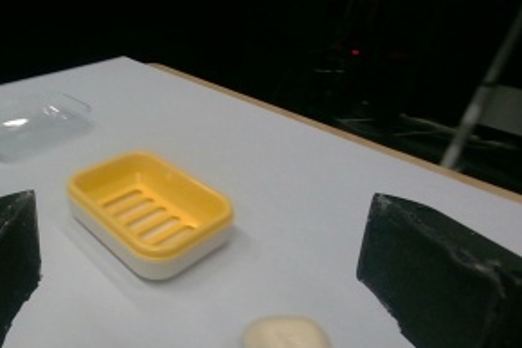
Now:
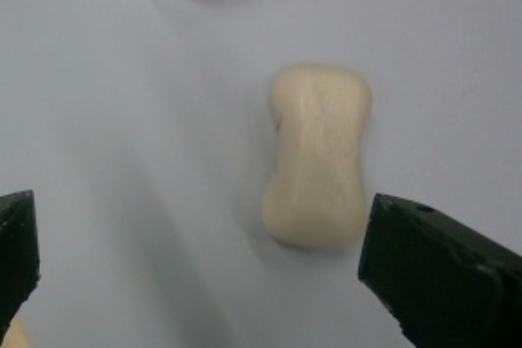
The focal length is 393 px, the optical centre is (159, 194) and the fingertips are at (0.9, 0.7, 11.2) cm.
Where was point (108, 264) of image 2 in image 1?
out of view
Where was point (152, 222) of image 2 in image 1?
out of view
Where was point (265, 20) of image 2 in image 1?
[222, 292]
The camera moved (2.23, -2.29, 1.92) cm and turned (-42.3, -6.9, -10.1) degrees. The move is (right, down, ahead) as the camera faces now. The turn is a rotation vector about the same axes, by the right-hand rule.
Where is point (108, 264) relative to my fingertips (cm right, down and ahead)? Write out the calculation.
Match in image 1: out of view, so can't triangulate
Depth by eye ~ 20.1 cm
Right of the camera = (x - centre x) * depth / focal length = (108 - 159) * 20.1 / 393 = -2.6 cm
Down from the camera = (y - centre y) * depth / focal length = (264 - 194) * 20.1 / 393 = 3.6 cm
Offset = (right, down, depth) - fingertips = (-2.6, 3.6, 20.1) - (0.9, 0.7, 11.2) = (-3.5, 2.9, 8.9) cm
Would the fingertips close on that exact spot? no
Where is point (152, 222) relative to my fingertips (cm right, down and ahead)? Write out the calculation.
Match in image 1: out of view, so can't triangulate
Depth by eye ~ 20.5 cm
Right of the camera = (x - centre x) * depth / focal length = (152 - 159) * 20.5 / 393 = -0.4 cm
Down from the camera = (y - centre y) * depth / focal length = (222 - 194) * 20.5 / 393 = 1.5 cm
Offset = (right, down, depth) - fingertips = (-0.4, 1.5, 20.5) - (0.9, 0.7, 11.2) = (-1.3, 0.8, 9.3) cm
Would the fingertips close on that exact spot? no
